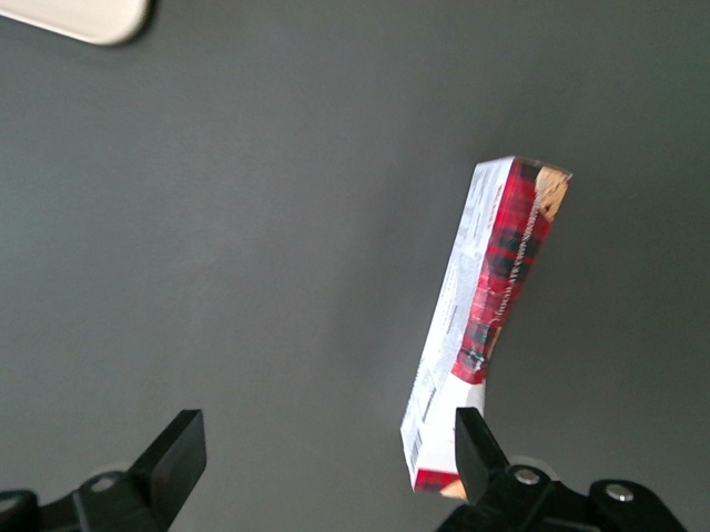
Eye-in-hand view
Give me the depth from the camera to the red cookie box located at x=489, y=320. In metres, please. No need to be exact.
About 0.27 metres from the camera.
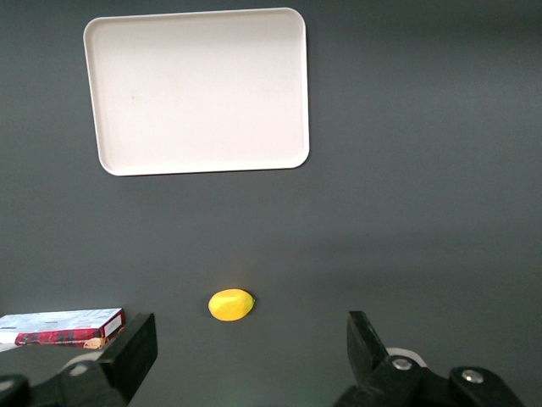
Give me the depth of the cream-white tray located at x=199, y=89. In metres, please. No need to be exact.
About 0.58 metres from the camera.
